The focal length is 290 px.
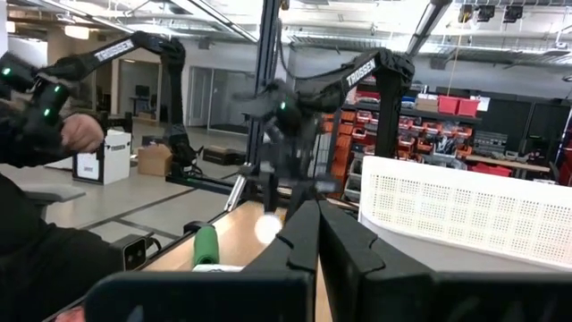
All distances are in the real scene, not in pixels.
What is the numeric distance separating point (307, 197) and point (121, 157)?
3.41 meters

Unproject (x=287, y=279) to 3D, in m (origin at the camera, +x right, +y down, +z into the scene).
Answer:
(0.000, 0.014, 0.035)

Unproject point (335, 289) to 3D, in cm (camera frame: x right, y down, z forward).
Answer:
(1.3, 3.4, 7.8)

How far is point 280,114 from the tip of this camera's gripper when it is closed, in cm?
35.8

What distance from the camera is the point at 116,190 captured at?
303.0 centimetres

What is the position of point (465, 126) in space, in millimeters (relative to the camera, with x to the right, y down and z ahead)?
(1256, -255, 2026)

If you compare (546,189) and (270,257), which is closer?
(270,257)

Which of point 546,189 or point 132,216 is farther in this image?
point 132,216

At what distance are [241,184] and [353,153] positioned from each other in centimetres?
184.1

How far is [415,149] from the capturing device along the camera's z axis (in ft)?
7.14

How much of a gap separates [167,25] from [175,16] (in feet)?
0.65

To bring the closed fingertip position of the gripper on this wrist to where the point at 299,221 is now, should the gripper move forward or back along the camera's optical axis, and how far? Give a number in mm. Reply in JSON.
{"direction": "back", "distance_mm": 25}

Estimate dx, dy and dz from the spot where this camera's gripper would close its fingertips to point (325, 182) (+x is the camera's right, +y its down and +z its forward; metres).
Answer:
(0.049, 0.012, 0.341)

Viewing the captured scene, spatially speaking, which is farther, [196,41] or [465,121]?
[196,41]

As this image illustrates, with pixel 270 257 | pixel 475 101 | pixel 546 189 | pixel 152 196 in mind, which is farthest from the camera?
pixel 152 196

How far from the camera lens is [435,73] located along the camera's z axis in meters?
4.05

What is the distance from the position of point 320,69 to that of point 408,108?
102.11 inches

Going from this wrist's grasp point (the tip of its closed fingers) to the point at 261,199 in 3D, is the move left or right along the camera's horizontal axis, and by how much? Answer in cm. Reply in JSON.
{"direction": "left", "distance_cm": 8.3}

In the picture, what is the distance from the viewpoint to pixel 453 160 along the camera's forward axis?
2.06m

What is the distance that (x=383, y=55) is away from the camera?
0.61m

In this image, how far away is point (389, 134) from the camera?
0.70m

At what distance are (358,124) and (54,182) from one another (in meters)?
3.02

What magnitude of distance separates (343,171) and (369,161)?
225.0 centimetres

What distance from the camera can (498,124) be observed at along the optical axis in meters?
3.65

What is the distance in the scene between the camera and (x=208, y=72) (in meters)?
4.59

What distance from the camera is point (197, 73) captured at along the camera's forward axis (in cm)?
460.9

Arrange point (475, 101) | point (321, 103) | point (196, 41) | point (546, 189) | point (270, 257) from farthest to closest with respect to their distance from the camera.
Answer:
point (196, 41) → point (475, 101) → point (321, 103) → point (546, 189) → point (270, 257)
